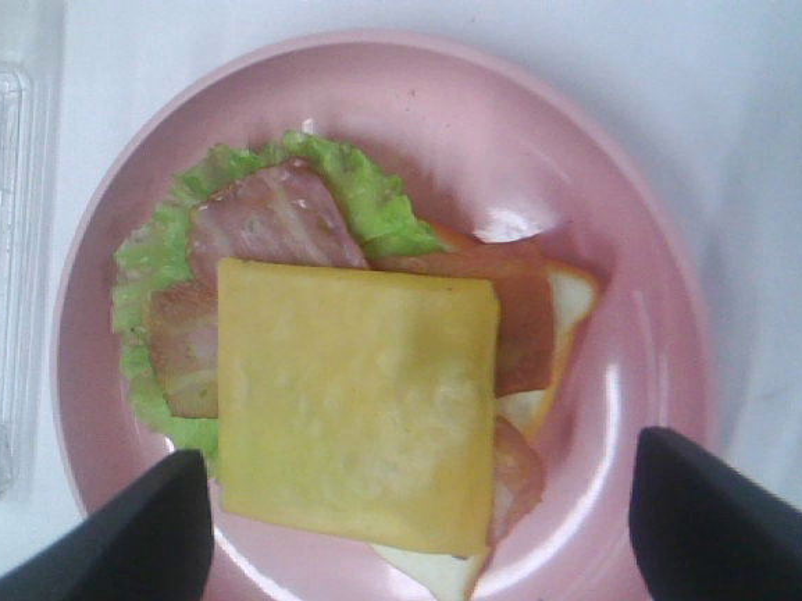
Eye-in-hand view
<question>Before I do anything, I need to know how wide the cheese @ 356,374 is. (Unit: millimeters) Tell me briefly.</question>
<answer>Roughly 83 millimetres.</answer>
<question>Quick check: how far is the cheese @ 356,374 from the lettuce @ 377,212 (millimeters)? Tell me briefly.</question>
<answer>Looks like 46 millimetres.</answer>
